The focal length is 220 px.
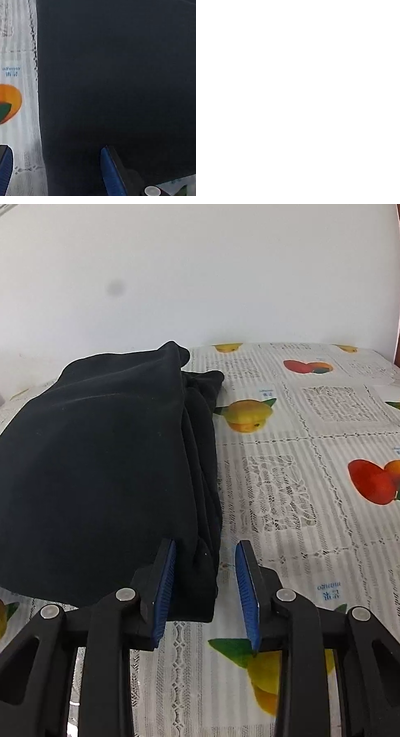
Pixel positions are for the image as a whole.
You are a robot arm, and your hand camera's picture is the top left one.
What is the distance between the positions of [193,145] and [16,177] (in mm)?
133

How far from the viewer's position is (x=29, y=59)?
0.673 feet

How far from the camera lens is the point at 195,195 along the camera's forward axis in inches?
6.42

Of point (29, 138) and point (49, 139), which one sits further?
point (29, 138)

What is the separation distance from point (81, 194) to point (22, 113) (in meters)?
0.082

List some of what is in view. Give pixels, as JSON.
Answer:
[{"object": "black garment", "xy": [137, 69]}]

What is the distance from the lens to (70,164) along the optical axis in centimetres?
12.7

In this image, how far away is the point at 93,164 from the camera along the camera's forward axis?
130 mm

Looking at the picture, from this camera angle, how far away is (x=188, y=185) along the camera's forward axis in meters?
0.167

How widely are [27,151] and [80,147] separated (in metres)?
0.046

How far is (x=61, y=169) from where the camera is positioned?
0.125 m

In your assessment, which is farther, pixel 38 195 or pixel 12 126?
pixel 12 126

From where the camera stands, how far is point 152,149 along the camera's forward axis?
146 mm

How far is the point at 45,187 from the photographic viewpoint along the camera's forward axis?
0.140 metres

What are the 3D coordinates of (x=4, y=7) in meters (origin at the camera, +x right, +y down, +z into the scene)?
(-0.119, -0.120, 0.249)

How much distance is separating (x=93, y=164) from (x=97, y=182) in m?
0.011

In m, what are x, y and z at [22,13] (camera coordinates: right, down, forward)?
(-0.091, -0.106, 0.247)
